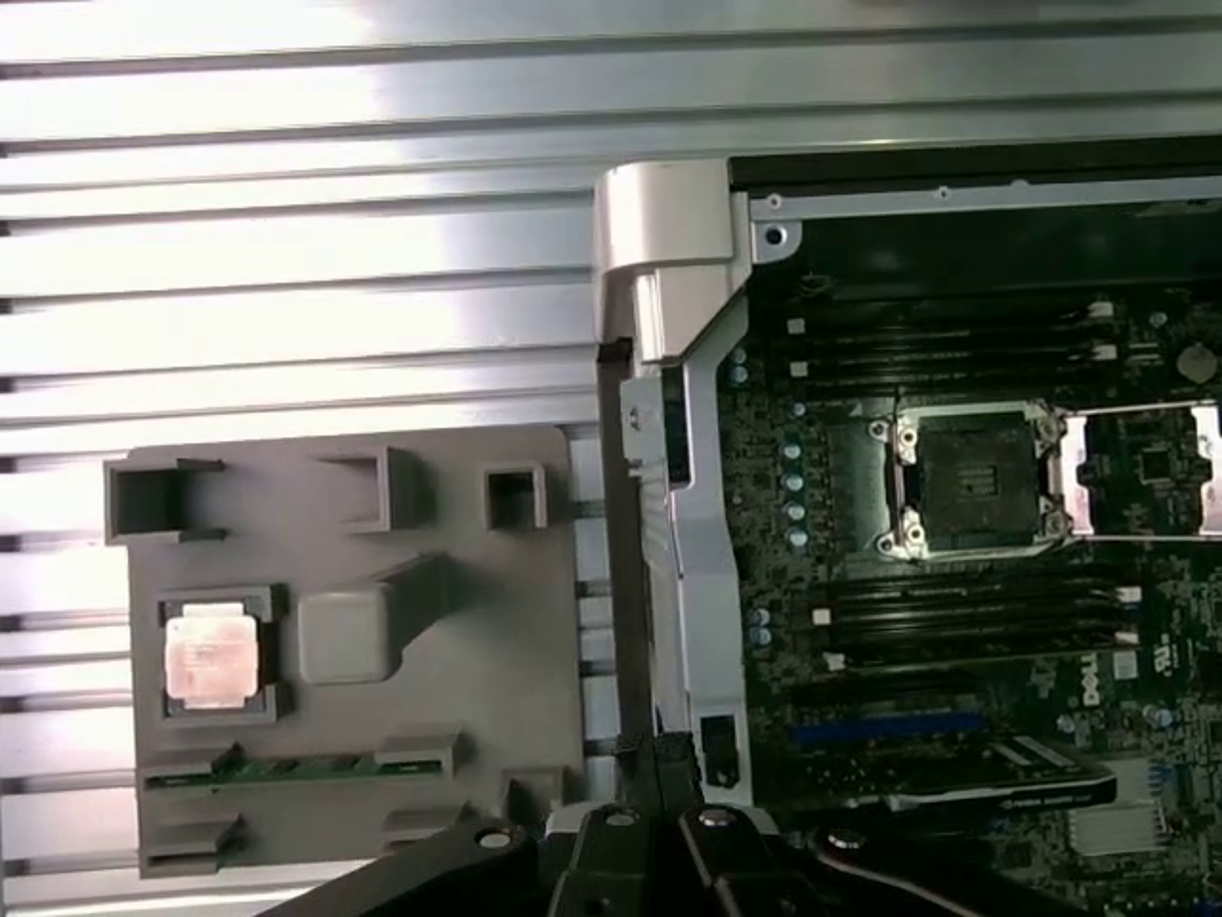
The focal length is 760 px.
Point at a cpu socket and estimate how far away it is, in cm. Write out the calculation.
Position in the image: (965, 463)
Endpoints: (889, 485), (1047, 477)
Span in pixels = sqrt((1047 - 889)**2 + (485 - 477)**2) = 158 px
Actual span ~ 7.8 cm
Distance = focal length * actual span / span in pixels = 760 * 7.8 / 158 = 37.5 cm
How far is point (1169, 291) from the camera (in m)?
0.374
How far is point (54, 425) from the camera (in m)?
0.378
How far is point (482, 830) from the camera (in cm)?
10.8
